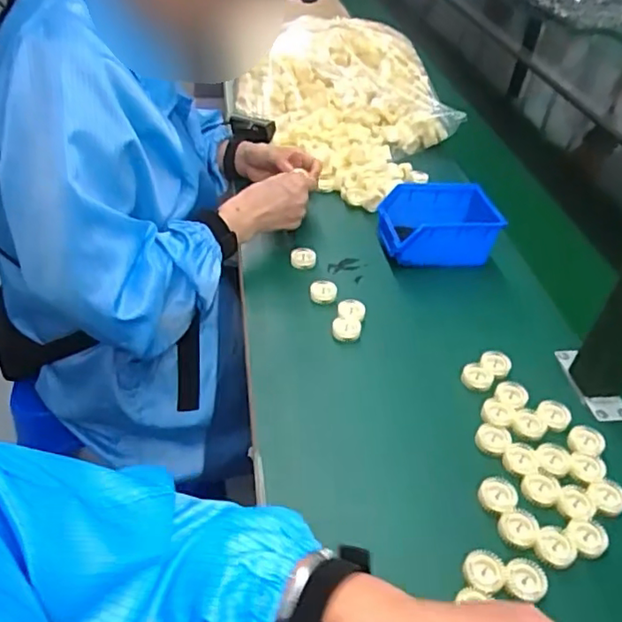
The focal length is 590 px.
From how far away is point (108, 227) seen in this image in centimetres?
60.1

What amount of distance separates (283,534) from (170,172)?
18.50 inches

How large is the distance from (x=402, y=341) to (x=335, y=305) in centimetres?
9.0

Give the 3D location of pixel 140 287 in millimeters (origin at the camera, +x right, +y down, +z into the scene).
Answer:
(-183, -25, 627)

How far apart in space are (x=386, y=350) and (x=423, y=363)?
44mm

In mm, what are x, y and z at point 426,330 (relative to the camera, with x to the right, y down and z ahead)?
(135, 23, 684)

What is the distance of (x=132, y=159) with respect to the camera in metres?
0.623

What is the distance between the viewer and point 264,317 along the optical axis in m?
0.723

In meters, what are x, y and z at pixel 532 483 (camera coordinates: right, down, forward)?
(0.200, 0.156, 0.531)

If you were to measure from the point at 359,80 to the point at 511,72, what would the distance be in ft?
5.804

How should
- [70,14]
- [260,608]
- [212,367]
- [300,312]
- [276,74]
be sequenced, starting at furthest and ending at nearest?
[276,74] > [212,367] > [300,312] > [70,14] > [260,608]

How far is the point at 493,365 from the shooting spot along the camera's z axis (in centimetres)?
63.1

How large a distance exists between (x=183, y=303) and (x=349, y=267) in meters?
0.219

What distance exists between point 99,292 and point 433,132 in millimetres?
669

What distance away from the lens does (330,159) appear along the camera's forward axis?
3.017 ft

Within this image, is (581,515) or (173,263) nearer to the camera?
(581,515)

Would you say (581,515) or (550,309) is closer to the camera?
(581,515)

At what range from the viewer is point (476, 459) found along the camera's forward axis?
557mm

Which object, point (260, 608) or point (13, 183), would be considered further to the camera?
point (13, 183)

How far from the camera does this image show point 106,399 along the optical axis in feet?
2.778

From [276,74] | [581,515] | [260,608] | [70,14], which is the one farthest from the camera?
[276,74]

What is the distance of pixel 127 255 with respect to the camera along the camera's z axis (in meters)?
0.611

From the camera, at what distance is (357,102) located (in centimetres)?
107.6
